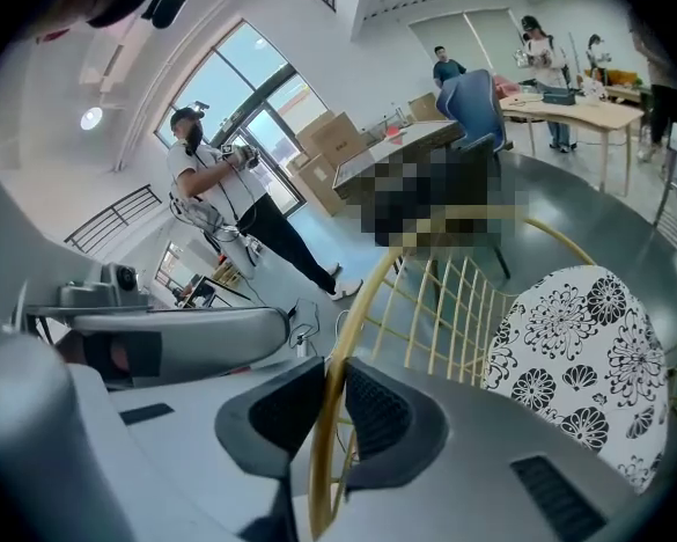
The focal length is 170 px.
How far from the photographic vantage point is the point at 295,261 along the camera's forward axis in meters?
1.205

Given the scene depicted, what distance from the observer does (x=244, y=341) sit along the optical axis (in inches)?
2.76

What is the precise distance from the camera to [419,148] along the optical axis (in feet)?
1.964

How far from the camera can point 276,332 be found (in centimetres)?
8.1

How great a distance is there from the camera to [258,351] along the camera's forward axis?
73 mm

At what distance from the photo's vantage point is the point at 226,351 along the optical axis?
64 millimetres

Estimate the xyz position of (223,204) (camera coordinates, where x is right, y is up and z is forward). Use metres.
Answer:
(-0.659, 0.385, 0.868)

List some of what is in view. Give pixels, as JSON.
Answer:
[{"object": "curved top rail", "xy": [366, 284]}]

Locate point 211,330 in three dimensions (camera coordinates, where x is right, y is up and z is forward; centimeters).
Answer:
(-5.4, -2.5, 6.2)

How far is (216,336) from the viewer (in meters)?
0.063

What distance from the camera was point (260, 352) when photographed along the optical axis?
7.4 centimetres
